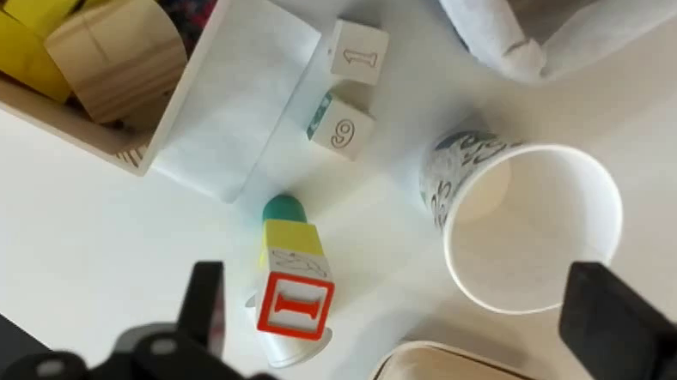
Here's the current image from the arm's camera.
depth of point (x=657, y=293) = 47.3 cm
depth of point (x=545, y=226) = 38.1 cm
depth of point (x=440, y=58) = 40.3 cm
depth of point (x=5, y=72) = 34.7 cm
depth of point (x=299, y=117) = 40.2 cm
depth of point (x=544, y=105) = 42.1 cm
